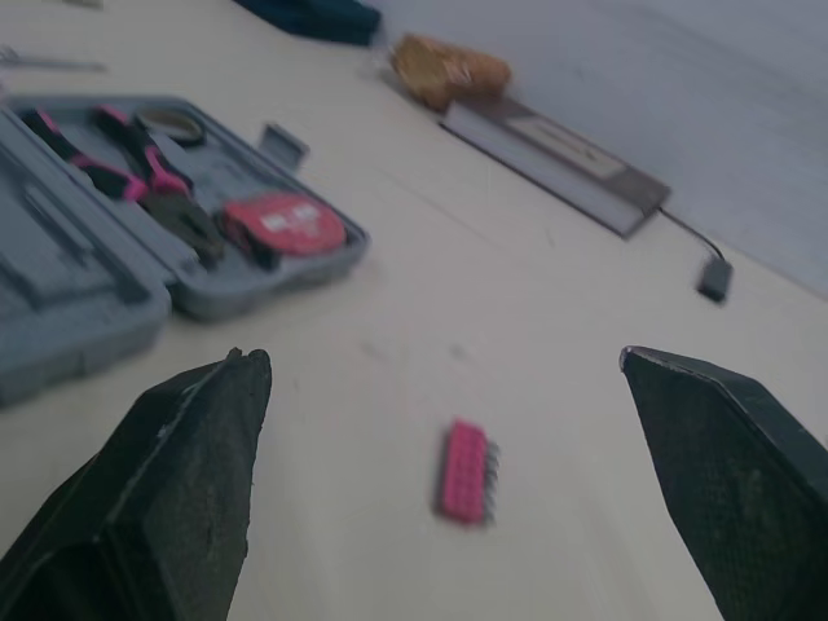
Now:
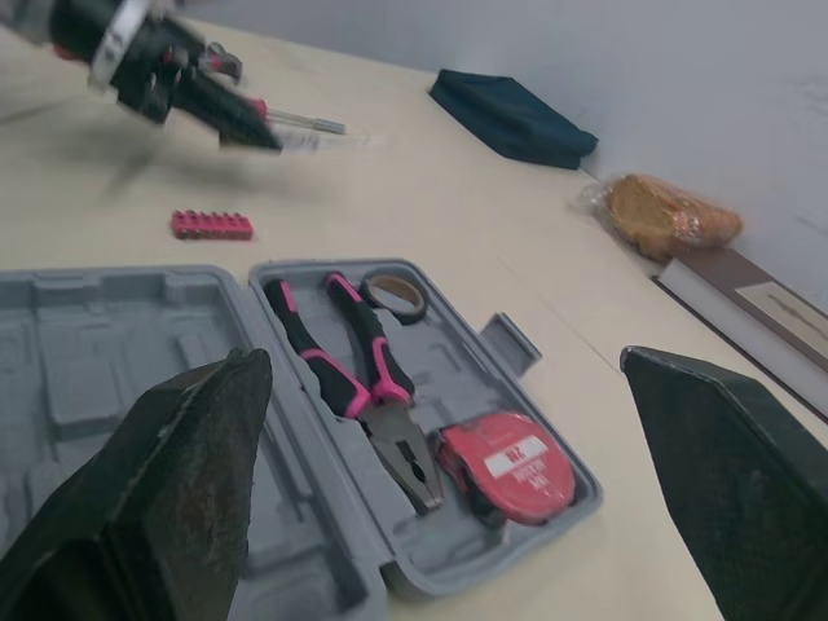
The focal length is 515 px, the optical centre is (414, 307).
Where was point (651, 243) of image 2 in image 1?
[434, 94]
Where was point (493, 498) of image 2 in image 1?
[270, 243]
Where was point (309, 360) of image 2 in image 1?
[80, 165]
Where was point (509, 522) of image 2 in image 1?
[285, 255]
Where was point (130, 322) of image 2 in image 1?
out of view
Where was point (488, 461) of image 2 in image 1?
[264, 220]
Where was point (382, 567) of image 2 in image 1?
[167, 284]
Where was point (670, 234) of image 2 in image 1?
[446, 80]
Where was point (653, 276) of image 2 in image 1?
[439, 121]
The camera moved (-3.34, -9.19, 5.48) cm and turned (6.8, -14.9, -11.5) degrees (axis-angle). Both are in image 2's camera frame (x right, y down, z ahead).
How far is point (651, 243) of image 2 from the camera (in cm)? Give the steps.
Same point in image 1: (434, 94)
Lens distortion: small
Corrected for the turn = (434, 94) rotated by (-6.8, 14.9, 11.5) degrees = (606, 175)
Disparity in y = 175 − 243 = -68 px
Pixels from centre = 175 − 307 = -132 px
Depth = (focal length × move down − pixels from centre × move ahead) / disparity = (515 × (-9.19) − (-132) × 5.48) / (-68) = (-4732.85 − (-723.36)) / (-68) = -4009.49 / (-68) = 59.0 cm
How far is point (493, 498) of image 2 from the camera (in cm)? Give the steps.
Same point in image 1: (270, 243)
Lens distortion: small
Corrected for the turn = (270, 243) rotated by (-6.8, 14.9, 11.5) degrees = (416, 292)
Disparity in y = 292 − 498 = -206 px
Pixels from centre = 292 − 307 = -15 px
Depth = (focal length × move down − pixels from centre × move ahead) / disparity = (515 × (-9.19) − (-15) × 5.48) / (-206) = (-4732.85 − (-82.2)) / (-206) = -4650.65 / (-206) = 22.6 cm
